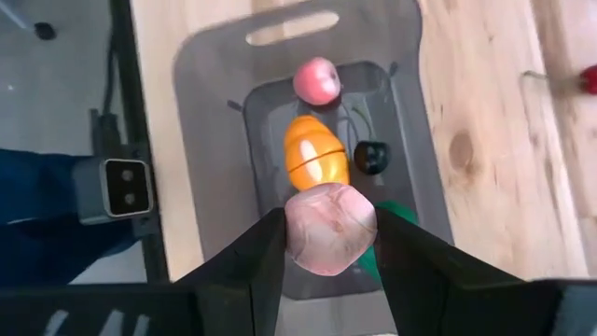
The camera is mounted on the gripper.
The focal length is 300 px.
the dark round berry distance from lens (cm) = 21
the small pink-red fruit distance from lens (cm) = 21
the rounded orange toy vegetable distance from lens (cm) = 20
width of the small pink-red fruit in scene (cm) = 3
